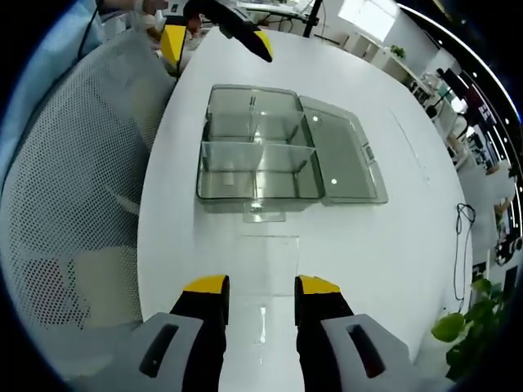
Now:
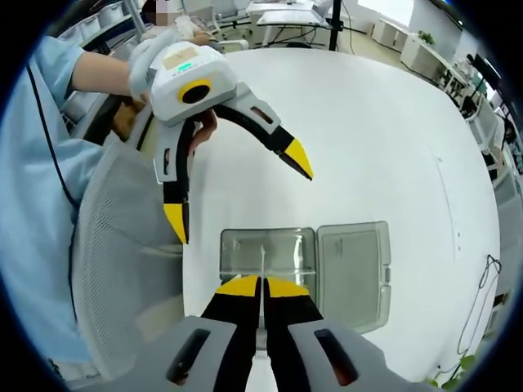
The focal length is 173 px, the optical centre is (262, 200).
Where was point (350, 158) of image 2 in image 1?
[316, 86]
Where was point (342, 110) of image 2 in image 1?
[309, 64]
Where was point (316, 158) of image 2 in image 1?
[289, 80]
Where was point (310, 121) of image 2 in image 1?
[283, 64]
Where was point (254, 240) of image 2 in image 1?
[236, 115]
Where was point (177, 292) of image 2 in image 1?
[133, 195]
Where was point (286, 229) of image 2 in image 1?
[271, 92]
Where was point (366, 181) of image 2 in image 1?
[331, 100]
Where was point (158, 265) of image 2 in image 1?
[121, 152]
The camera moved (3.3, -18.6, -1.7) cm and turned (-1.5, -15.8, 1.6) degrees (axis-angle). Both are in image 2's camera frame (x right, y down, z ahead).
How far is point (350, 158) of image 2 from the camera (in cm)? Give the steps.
In image 1: (316, 86)
Lens distortion: too large to triangulate
Estimated depth: about 27.3 cm
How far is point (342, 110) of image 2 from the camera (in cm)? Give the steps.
In image 1: (309, 64)
Lens distortion: too large to triangulate
Estimated depth: about 31.2 cm
